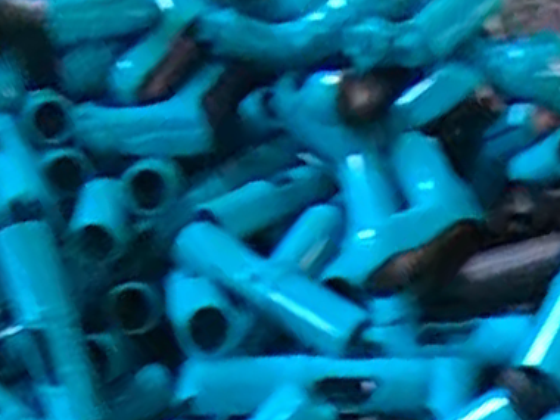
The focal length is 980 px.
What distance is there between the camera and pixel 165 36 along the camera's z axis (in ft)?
2.257

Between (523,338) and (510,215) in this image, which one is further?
(510,215)

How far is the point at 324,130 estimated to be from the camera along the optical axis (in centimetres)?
64.2

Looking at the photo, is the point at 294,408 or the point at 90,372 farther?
the point at 90,372

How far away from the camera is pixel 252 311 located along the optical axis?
1.822ft

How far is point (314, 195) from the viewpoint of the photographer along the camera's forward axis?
2.148 ft

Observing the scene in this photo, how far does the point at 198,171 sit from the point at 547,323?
10.22 inches

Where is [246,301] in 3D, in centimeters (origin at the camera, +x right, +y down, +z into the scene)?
(-1.8, 5.1, 54.5)

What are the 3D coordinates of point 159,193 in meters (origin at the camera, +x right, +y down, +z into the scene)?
(-0.075, -0.010, 0.617)

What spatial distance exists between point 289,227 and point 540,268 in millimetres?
166

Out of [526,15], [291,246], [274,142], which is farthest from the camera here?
[526,15]

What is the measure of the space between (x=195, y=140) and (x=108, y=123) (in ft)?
0.190

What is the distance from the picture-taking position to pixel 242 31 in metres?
0.700

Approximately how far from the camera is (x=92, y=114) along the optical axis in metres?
0.645

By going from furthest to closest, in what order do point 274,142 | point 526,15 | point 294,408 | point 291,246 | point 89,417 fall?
point 526,15, point 274,142, point 291,246, point 89,417, point 294,408

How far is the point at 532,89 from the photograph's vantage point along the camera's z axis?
642 millimetres

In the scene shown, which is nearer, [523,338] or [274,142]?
[523,338]

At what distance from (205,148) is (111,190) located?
7.9 centimetres

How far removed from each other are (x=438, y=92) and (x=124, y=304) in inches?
9.41

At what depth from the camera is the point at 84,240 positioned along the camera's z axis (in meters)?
0.584

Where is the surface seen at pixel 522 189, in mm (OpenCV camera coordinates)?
(144, -12, 578)

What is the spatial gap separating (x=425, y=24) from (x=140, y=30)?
0.647ft

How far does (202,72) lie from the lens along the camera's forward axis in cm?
68.1
